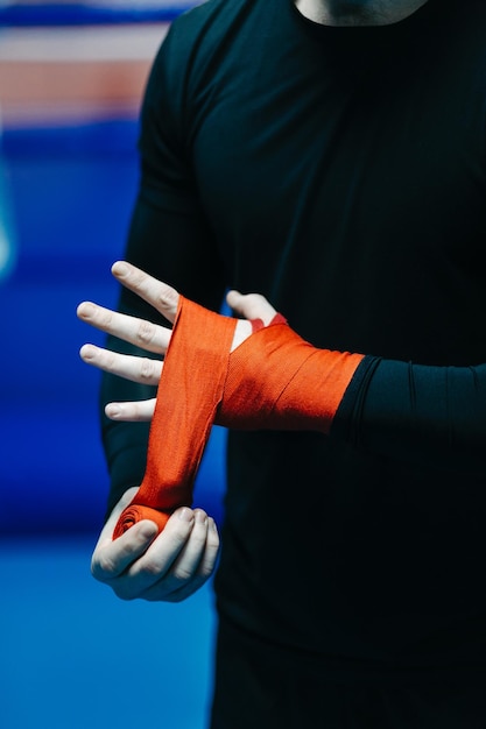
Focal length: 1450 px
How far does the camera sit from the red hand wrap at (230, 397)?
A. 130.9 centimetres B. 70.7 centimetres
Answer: A.
